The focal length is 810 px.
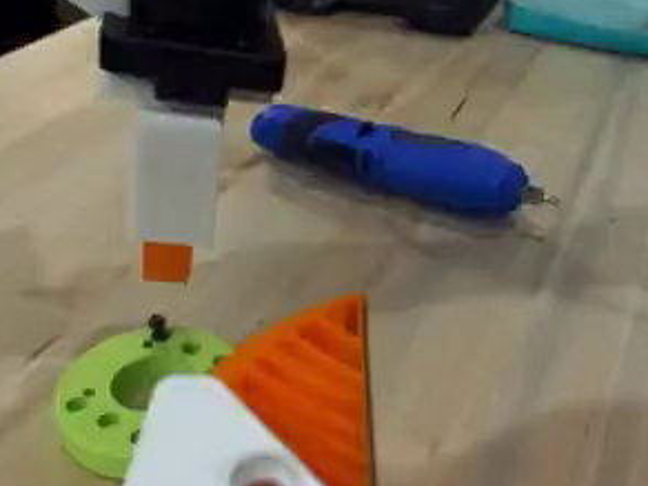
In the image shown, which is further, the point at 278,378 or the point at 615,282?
the point at 615,282

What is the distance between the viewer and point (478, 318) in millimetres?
452

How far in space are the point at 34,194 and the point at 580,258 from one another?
0.37 m

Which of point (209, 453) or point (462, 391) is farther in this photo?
point (462, 391)

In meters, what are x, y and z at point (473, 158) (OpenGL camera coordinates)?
(0.098, 0.055, -0.525)

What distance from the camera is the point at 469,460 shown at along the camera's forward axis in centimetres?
36.3

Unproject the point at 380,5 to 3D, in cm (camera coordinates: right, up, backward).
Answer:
(6.1, 25.1, -86.8)

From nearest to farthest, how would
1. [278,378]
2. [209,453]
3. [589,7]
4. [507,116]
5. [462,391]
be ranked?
[209,453] → [278,378] → [462,391] → [507,116] → [589,7]

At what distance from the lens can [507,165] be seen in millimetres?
521

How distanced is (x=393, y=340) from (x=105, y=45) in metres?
0.22

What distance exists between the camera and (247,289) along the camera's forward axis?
18.66 inches

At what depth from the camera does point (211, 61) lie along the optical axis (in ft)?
0.96

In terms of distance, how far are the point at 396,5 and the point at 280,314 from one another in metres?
0.51

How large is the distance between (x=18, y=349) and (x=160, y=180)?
173 mm

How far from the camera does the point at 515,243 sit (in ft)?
1.69

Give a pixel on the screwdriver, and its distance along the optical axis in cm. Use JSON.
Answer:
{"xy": [393, 156], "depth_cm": 54.4}

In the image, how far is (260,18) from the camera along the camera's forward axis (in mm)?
308

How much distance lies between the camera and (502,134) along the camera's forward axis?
651 mm

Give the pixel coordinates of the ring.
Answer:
(123, 400)
